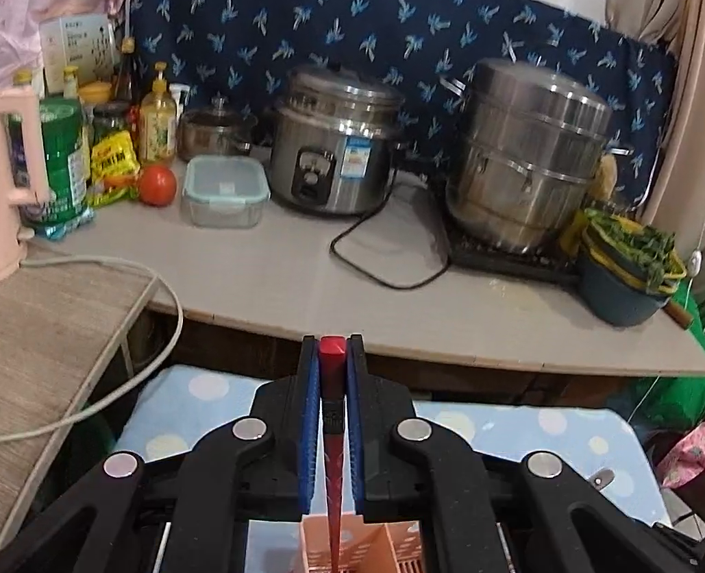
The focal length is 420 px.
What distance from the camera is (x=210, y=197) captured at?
65.3 centimetres

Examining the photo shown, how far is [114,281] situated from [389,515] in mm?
532

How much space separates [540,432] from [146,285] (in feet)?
1.830

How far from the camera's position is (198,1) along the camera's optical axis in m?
0.789

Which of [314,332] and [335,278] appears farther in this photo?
[335,278]

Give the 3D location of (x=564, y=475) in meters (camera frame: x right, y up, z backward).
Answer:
(0.038, -0.035, -0.063)

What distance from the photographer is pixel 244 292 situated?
0.584m

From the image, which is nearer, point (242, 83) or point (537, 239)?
point (537, 239)

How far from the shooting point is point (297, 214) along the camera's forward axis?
2.621 feet

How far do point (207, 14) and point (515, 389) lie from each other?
109.9cm

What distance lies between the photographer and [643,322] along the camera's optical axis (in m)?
0.718

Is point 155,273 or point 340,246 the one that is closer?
point 155,273

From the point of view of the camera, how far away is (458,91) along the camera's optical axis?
72.9cm

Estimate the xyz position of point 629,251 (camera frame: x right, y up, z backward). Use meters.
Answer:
(0.485, 0.047, -0.621)

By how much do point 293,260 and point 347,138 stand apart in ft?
0.764

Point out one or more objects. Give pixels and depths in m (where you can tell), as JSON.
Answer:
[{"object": "red chopstick", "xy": [333, 452], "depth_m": 0.126}, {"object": "white cable", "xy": [109, 400]}]

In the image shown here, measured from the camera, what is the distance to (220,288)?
1.896 feet

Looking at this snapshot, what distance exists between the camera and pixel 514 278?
2.532 ft
